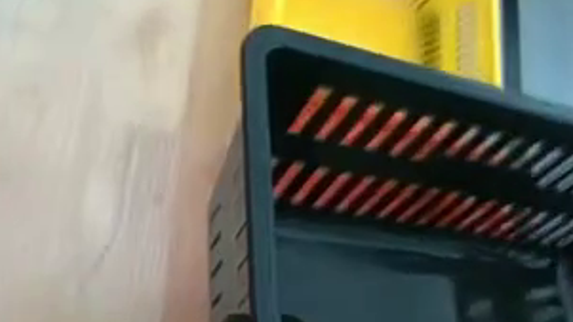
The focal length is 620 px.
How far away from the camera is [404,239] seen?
7.32 inches

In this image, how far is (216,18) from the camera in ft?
1.178

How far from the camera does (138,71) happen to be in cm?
32.1

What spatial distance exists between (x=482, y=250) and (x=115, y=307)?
0.162 meters

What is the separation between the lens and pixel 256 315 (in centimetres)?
9.4

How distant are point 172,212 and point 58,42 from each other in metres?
0.101

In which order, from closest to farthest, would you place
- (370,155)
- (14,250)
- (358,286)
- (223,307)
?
(223,307)
(370,155)
(358,286)
(14,250)

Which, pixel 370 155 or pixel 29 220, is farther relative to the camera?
pixel 29 220

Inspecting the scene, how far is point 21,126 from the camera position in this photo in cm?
27.8

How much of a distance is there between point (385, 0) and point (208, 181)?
18.3cm

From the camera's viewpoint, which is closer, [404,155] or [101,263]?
[404,155]

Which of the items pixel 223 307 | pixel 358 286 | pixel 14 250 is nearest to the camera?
pixel 223 307

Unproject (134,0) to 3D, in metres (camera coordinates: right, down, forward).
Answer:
(-0.082, -0.085, 0.334)

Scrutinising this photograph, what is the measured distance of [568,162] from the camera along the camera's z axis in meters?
0.169

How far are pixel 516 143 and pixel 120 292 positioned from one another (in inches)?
7.42

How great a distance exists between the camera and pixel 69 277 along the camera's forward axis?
0.875 ft

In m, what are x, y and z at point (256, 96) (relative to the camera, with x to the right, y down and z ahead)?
(-0.006, -0.011, 0.113)

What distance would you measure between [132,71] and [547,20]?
1969 mm

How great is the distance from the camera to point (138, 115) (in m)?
0.312

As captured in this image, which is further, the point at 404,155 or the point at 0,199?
the point at 0,199

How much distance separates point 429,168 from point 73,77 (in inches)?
7.95

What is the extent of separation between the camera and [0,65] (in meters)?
0.283

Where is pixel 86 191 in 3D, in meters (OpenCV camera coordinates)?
(-0.095, 0.014, 0.285)
